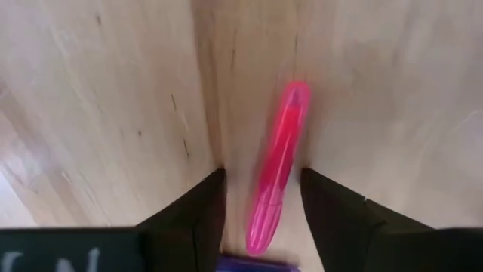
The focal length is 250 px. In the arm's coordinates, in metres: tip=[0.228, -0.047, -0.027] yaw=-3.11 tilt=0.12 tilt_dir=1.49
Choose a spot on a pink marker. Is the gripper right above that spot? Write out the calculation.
Pink marker: at (278, 162)
Where the gripper would land: (266, 180)
Error right in the image ~ 0.004 m
Error up in the image ~ 0.016 m
Image right, in the arm's axes = (cos(yaw), sin(yaw)) = (cos(-3.11), sin(-3.11)) = (-1.000, -0.032)
Image up, in the arm's axes = (-sin(yaw), cos(yaw)) = (0.032, -1.000)
Move = error right * image right + error up * image up = 0.004 * (-1.000, -0.032) + 0.016 * (0.032, -1.000) = (-0.003, -0.016) m
Target = tip + move = (0.228, -0.047) + (-0.003, -0.016) = (0.225, -0.063) m
Length of the move = sqrt((-0.003)**2 + (-0.016)**2) = 0.016 m
Lined up (within 0.02 m)? 0.016 < 0.02, so yes
